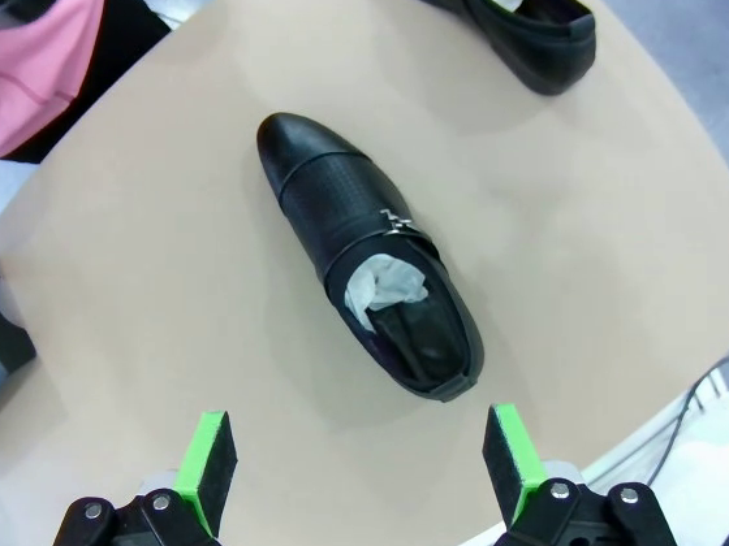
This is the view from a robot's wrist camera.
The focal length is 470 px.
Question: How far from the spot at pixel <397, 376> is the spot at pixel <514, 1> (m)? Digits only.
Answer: 0.316

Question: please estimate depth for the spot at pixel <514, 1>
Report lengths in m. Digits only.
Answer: 0.335

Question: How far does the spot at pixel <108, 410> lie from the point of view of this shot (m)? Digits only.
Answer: 0.443

